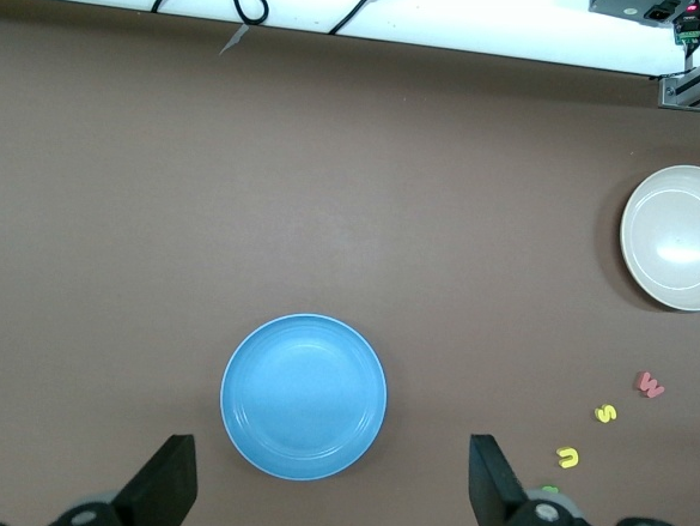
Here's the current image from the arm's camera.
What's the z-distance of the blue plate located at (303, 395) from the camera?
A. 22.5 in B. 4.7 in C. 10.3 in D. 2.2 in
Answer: A. 22.5 in
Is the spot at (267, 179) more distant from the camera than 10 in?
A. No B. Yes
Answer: B. Yes
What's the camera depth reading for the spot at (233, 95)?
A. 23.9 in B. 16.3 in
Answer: A. 23.9 in
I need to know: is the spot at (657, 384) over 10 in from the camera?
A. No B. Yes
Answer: B. Yes
